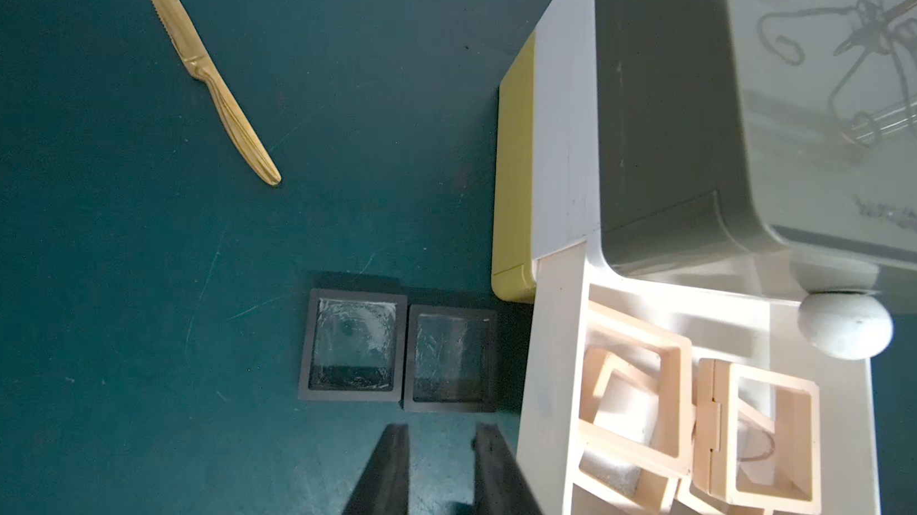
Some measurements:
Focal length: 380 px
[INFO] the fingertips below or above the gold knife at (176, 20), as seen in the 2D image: below
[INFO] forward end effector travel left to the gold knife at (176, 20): 268 mm
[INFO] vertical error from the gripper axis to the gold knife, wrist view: up 99 mm
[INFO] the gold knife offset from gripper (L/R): left 208 mm
